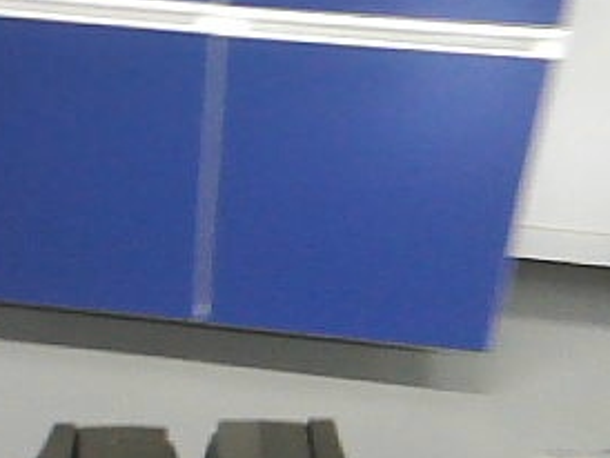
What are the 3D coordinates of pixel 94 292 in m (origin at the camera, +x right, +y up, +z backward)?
(-0.284, -0.086, -1.464)

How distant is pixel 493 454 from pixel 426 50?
1.739 feet

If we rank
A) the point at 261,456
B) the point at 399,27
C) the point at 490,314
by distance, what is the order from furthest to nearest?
the point at 490,314
the point at 399,27
the point at 261,456

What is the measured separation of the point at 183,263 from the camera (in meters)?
1.433

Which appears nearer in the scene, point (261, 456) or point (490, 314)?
point (261, 456)

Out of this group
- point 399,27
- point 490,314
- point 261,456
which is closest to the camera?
point 261,456

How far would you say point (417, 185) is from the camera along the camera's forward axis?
1.363 metres

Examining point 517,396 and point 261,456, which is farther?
point 517,396

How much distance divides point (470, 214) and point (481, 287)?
11.0 centimetres

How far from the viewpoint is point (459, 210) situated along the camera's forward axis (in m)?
1.379

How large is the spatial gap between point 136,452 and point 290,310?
135.2 cm

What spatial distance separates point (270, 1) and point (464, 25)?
0.718ft

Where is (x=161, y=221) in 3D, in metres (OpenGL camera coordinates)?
(-0.185, 0.010, -1.404)

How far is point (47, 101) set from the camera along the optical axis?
1.329 meters

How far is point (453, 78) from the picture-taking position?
1.291 metres

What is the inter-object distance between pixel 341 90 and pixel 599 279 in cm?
72.9

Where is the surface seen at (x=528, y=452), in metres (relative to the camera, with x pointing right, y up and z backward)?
(0.283, -0.287, -1.452)

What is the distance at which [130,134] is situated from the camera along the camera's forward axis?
4.412 ft

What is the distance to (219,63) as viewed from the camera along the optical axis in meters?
1.293

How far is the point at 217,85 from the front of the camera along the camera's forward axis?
1.308 m

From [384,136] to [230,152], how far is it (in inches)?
7.36

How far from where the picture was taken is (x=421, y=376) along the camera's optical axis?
1.564 m
